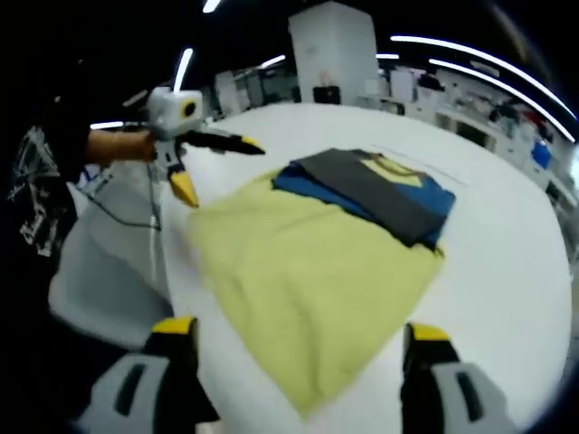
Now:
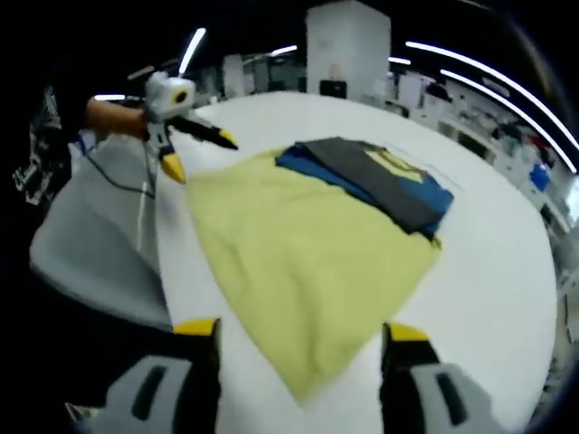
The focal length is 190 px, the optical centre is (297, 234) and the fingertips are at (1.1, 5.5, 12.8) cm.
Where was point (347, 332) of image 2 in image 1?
[349, 353]
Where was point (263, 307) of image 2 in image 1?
[267, 335]
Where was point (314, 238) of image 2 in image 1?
[312, 263]
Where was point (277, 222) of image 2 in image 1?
[276, 250]
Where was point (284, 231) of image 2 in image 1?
[283, 259]
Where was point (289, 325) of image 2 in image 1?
[293, 351]
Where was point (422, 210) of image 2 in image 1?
[421, 218]
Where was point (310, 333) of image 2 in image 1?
[313, 357]
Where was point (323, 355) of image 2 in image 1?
[326, 378]
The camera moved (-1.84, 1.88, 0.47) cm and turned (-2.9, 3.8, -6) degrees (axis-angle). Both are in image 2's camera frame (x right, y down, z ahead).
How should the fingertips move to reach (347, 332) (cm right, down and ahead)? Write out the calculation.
Match in image 1: (349, 353)
Lens distortion: significant, but it mostly cancels in the depth
With the camera's turn undone = (349, 353) rotated by (2.9, -3.8, 6) degrees = (323, 342)
Disparity in x = 323 − 347 = -24 px
Pixels from centre = 323 − 297 = 26 px
Depth = (focal length × move right − pixels from centre × move ahead) ÷ disparity = (190 × (-1.84) − 26 × 0.47) ÷ (-24) = (-349.6 − 12.22) ÷ (-24) = -361.82 ÷ (-24) = 15.1 cm
Right of the camera ≈ 4.5 cm
Down from the camera ≈ 8.8 cm
From the fingertips = (right, down, depth) − fingertips = (4.5, 8.8, 15.1) − (1.1, 5.5, 12.8) = (3.4, 3.3, 2.3) cm
Would the fingertips close on that exact spot? no
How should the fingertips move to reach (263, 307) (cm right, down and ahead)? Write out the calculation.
Match in image 1: (267, 335)
Lens distortion: too large to triangulate
Depth by eye ≈ 15.9 cm
Right of the camera ≈ -3.0 cm
Down from the camera ≈ 6.6 cm
From the fingertips = (right, down, depth) − fingertips = (-3.0, 6.6, 15.9) − (1.1, 5.5, 12.8) = (-4.1, 1.1, 3.1) cm
Would the fingertips close on that exact spot? no
